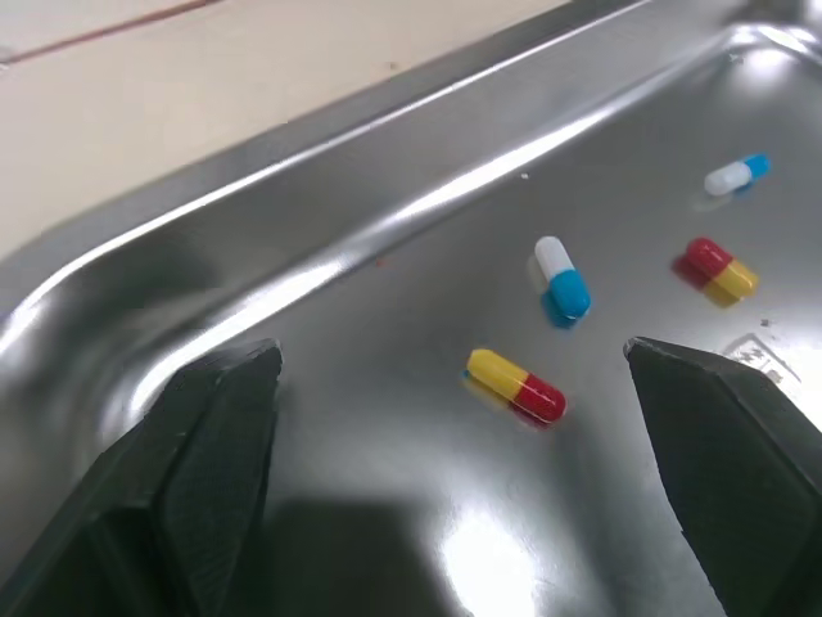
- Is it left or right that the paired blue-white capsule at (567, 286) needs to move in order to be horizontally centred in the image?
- Left
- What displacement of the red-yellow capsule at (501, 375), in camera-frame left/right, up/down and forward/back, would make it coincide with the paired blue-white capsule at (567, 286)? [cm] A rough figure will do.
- 2 centimeters right, 2 centimeters up and 1 centimeter forward
